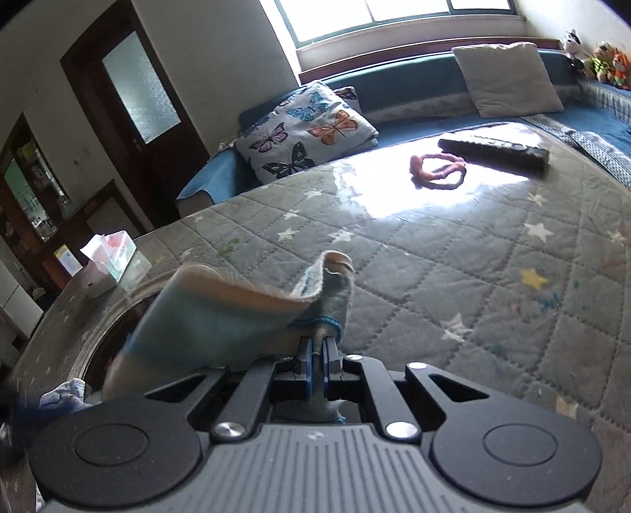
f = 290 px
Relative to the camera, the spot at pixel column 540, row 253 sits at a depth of 19cm.
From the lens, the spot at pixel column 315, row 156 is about 130cm away.
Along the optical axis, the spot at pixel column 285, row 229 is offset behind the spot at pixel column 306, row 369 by 26cm.
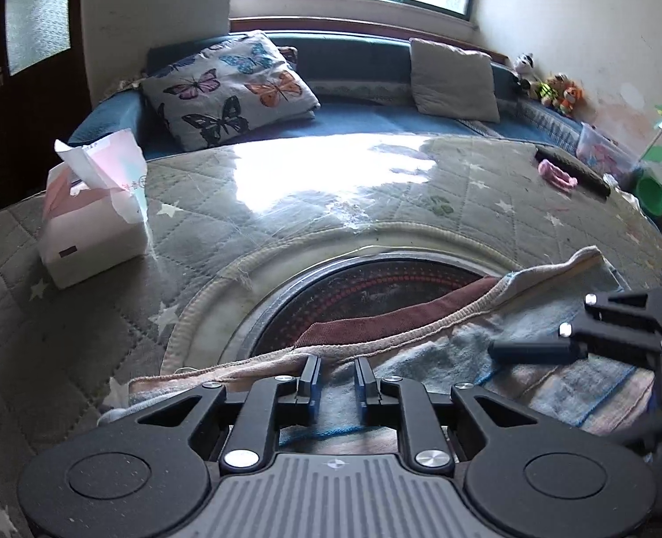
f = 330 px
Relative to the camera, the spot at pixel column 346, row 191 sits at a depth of 30cm.
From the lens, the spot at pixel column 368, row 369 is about 13cm away.
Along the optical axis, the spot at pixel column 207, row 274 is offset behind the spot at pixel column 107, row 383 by 7cm.
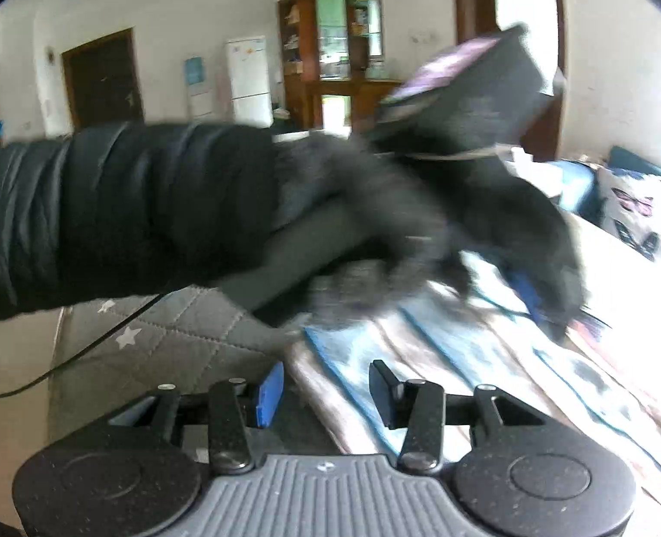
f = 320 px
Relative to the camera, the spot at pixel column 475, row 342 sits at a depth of 21cm.
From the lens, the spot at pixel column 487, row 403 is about 7cm away.
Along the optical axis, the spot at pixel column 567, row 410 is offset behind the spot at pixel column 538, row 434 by 10cm.
